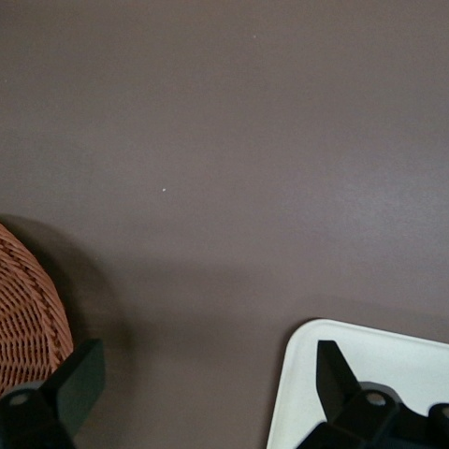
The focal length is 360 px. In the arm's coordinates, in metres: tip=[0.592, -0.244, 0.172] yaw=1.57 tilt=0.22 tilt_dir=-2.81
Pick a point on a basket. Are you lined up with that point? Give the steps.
Basket: at (4, 327)
Going straight down, the gripper lands at: (239, 294)
Gap right in the picture ≈ -0.215 m
Gap up in the picture ≈ -0.027 m
Picture right, in the arm's axes = (cos(yaw), sin(yaw)) = (cos(1.57), sin(1.57)) = (0.001, 1.000)
Picture up, in the arm's axes = (-sin(yaw), cos(yaw)) = (-1.000, 0.001)
Move = gap right × picture right + gap up × picture up = -0.215 × (0.001, 1.000) + (-0.027) × (-1.000, 0.001) = (0.027, -0.215) m
New position = tip + move = (0.592, -0.244) + (0.027, -0.215) = (0.619, -0.459) m
Distance to move = √(0.027² + (-0.215)²) = 0.217 m
Lined up (within 0.02 m)? 0.217 ≥ 0.02, so no
